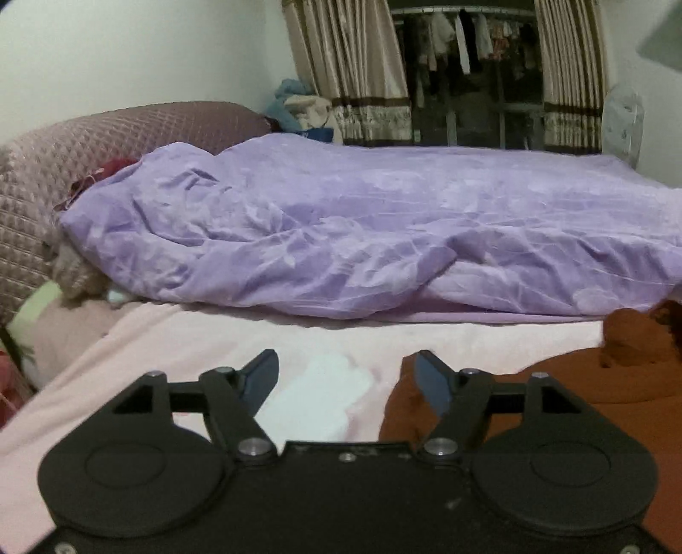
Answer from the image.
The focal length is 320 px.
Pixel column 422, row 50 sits 2.16m from the camera.
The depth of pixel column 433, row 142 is 2.94m.
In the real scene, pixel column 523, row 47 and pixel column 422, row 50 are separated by 1.01m, point to point.
